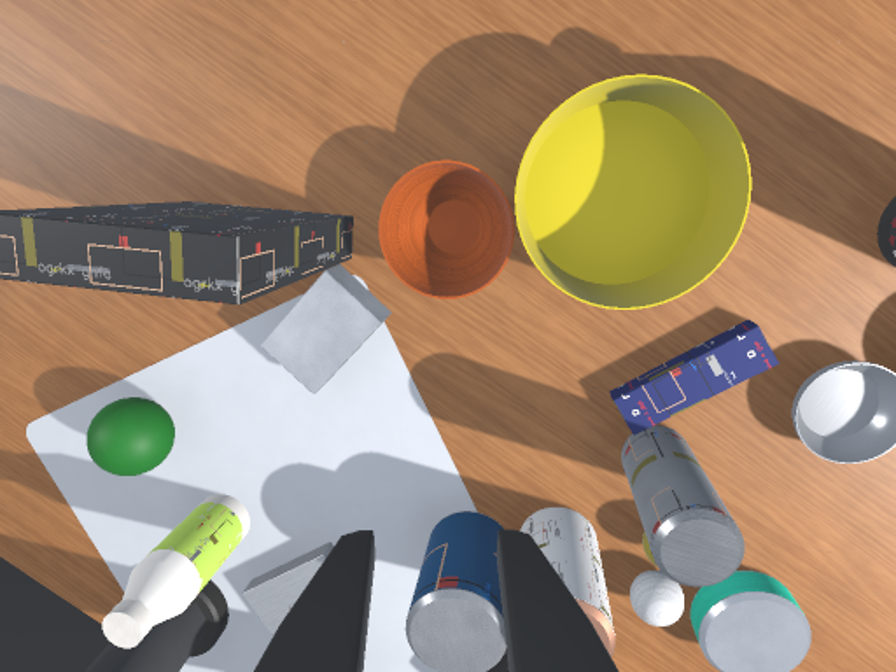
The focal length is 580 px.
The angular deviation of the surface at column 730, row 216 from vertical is 2°.
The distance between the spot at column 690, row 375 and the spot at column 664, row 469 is 0.08 m.
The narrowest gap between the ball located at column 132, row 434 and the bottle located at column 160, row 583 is 0.05 m.
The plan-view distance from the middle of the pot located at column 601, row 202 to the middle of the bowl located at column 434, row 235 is 0.12 m.
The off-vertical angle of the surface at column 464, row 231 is 90°.
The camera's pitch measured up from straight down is 16°.
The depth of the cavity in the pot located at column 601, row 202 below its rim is 0.07 m.
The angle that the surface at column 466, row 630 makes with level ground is 0°.
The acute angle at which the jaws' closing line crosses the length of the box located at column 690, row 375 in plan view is 33°.
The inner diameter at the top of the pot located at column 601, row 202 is 0.14 m.
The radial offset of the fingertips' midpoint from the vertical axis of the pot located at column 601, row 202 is 0.09 m.
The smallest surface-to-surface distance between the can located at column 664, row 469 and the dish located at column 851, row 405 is 0.07 m.
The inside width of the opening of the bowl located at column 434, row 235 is 0.09 m.
